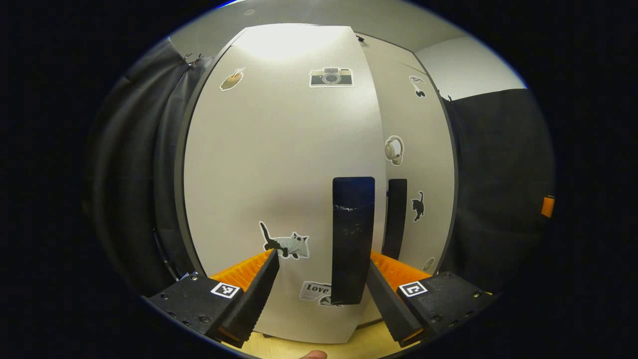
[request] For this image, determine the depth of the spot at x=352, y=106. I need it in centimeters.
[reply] approx. 13.5 cm
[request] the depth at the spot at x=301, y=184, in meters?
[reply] approx. 0.137 m
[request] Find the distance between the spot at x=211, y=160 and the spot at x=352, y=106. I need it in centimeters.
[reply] approx. 15.9 cm
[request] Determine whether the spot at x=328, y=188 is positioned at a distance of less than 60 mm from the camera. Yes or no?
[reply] no
